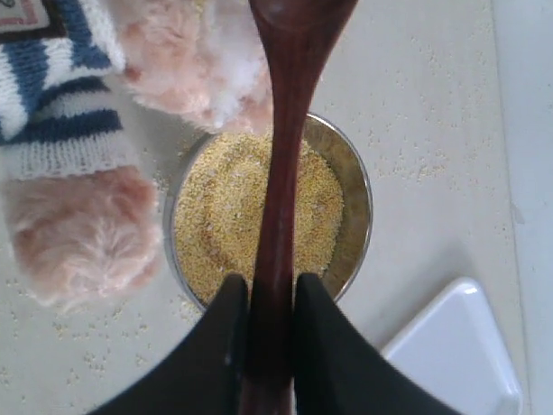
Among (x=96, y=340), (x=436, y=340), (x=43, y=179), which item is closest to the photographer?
(x=43, y=179)

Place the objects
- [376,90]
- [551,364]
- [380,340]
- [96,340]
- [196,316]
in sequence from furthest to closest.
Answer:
[551,364] → [380,340] → [376,90] → [196,316] → [96,340]

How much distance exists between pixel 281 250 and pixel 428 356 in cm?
37.8

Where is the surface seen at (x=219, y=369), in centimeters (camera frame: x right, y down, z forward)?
(-0.9, 2.7, 7.5)

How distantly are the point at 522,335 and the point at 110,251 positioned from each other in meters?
0.49

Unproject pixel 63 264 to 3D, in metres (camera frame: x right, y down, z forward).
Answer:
(-0.067, 0.018, 0.141)

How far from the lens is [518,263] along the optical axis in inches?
19.14

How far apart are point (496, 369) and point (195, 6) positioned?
1.587 ft

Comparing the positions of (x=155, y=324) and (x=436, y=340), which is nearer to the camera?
(x=155, y=324)

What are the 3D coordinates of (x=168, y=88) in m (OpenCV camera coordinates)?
(-0.040, -0.044, 0.163)

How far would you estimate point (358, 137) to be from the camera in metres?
0.37

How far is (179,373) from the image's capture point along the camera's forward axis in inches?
2.87

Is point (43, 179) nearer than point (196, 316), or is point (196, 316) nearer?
point (43, 179)

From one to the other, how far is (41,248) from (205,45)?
0.291 ft

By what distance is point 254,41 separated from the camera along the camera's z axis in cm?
16.2

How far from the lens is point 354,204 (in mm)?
301

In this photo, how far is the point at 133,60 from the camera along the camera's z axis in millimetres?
143

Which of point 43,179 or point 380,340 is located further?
point 380,340

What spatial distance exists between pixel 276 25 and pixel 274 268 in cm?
6.5

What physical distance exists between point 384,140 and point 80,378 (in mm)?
287

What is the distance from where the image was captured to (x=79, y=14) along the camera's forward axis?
0.12 m

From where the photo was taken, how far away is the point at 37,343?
0.882 feet

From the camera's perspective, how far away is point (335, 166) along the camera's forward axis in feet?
0.99
